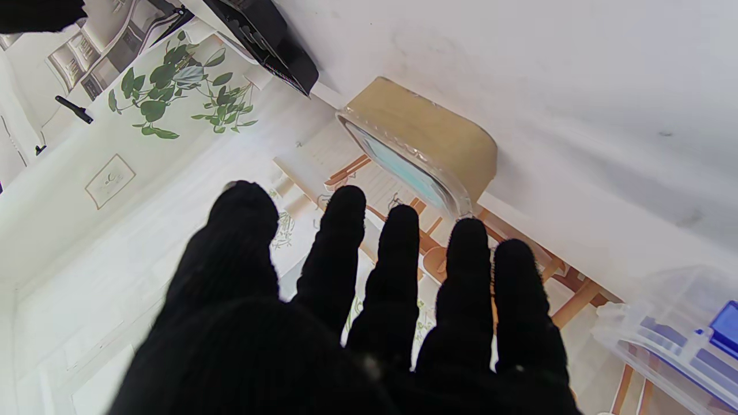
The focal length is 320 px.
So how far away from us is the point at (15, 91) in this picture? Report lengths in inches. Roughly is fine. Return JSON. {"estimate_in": 67}
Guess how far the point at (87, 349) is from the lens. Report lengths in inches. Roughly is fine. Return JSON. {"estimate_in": 23}
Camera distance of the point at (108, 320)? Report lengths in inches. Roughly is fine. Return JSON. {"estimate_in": 24}
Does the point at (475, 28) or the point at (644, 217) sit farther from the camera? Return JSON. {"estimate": "point at (644, 217)"}
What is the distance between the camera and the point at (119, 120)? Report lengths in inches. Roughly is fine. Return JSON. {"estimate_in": 34}
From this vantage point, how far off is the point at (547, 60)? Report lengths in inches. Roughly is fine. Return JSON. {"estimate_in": 6}
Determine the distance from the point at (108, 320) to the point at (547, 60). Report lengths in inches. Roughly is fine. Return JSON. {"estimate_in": 32}
